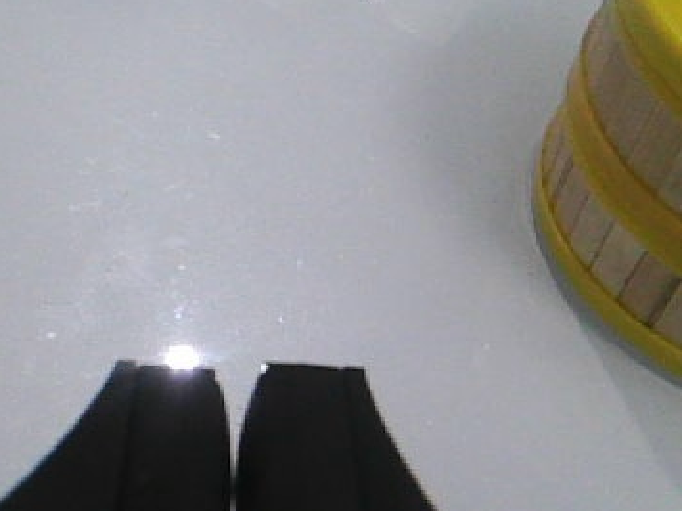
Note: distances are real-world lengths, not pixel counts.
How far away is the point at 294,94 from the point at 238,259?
0.118 m

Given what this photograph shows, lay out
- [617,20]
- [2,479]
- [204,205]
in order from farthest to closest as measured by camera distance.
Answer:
[204,205]
[617,20]
[2,479]

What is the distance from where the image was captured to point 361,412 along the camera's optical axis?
0.348 feet

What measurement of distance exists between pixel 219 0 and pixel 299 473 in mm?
496

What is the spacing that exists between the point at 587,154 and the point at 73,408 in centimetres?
23.9

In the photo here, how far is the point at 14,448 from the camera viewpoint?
0.363 metres

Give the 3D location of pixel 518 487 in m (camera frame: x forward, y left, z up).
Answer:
(0.382, -0.068, -0.090)

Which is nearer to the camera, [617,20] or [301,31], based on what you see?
[617,20]

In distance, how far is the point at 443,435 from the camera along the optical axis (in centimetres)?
39.1

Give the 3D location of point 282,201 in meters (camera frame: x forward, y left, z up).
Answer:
(0.460, 0.029, 0.026)

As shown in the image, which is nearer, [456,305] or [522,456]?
[522,456]

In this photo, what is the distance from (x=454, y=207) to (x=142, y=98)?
0.573 feet

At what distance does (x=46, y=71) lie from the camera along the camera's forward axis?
0.500 m

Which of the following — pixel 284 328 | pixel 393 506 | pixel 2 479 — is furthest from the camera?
pixel 284 328

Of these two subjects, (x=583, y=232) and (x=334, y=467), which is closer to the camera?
(x=334, y=467)

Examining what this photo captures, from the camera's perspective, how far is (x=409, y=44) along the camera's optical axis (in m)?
0.545

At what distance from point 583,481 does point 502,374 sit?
0.053 m

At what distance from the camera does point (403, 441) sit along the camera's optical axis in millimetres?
388

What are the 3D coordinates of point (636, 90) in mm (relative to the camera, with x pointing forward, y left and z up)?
(372, -112, 63)

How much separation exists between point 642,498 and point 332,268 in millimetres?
157

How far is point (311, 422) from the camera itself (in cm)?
10.3

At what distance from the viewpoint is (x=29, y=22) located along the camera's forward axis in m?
0.525

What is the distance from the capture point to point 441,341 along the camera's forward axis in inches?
16.51
